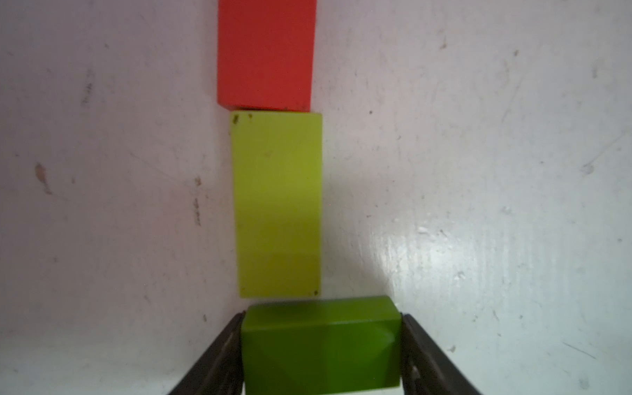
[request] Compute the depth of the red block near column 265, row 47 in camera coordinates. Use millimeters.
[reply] 71 millimeters
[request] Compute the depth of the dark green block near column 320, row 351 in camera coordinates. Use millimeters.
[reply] 84 millimeters
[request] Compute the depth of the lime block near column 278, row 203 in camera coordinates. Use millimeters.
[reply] 78 millimeters
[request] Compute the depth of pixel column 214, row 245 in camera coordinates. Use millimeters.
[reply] 94 millimeters
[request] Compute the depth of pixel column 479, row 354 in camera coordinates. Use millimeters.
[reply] 107 millimeters
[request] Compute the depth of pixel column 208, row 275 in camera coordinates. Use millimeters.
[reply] 96 millimeters
